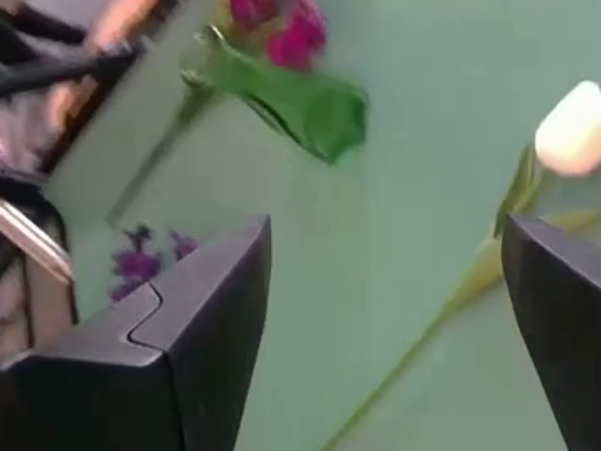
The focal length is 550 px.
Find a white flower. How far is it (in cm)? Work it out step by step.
Position in the image: (574, 135)
Opposite edges: (558, 174), (597, 84)
Span in pixels = √((597 − 558)² + (174 − 84)²) = 98 px
Real span ≈ 4.9 cm
Depth = focal length × real span / span in pixels = 550 × 4.9 / 98 = 27.5 cm
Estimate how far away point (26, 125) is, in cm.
68.2
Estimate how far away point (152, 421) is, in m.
0.055
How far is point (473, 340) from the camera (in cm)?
29.9
